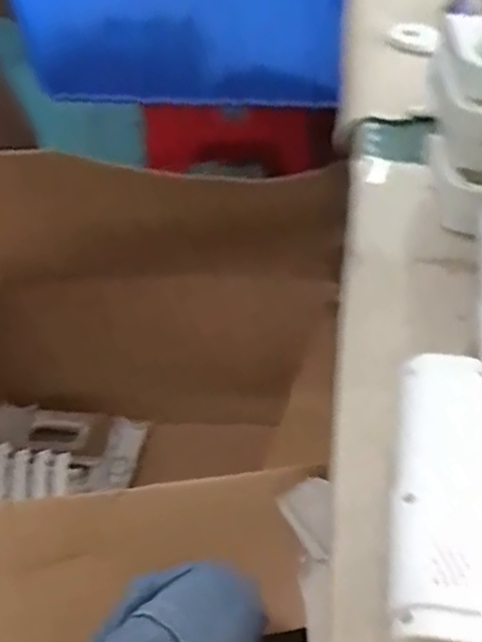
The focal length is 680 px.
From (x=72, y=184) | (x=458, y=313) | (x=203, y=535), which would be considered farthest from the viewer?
(x=72, y=184)

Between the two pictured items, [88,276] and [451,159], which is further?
[88,276]

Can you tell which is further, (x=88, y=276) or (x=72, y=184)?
(x=88, y=276)

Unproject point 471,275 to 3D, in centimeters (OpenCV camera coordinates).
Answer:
(19.9, -3.6, 58.5)

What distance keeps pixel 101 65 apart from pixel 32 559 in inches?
32.86

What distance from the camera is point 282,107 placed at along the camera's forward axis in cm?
129.4

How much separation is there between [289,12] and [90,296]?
1.830 feet

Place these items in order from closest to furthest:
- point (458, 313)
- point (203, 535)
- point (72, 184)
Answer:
point (458, 313), point (203, 535), point (72, 184)

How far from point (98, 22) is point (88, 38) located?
4.7cm

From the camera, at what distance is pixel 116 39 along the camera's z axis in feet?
4.04

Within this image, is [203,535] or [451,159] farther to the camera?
[203,535]

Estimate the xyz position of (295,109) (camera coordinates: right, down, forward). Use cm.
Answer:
(10.5, -35.2, 130.1)

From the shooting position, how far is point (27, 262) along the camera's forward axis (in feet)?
3.85

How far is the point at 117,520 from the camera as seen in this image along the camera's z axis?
0.83 metres

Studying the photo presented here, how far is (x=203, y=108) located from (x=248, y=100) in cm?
7.8

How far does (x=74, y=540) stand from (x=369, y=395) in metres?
0.48

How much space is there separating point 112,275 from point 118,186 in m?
0.22

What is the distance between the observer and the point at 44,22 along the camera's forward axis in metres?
1.24

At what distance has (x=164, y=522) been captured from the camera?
830mm

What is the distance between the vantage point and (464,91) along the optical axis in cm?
57.1

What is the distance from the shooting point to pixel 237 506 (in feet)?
2.69

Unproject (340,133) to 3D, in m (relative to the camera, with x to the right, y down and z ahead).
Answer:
(0.111, -0.190, 0.780)

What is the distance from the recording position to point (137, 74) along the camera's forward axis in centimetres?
128.2
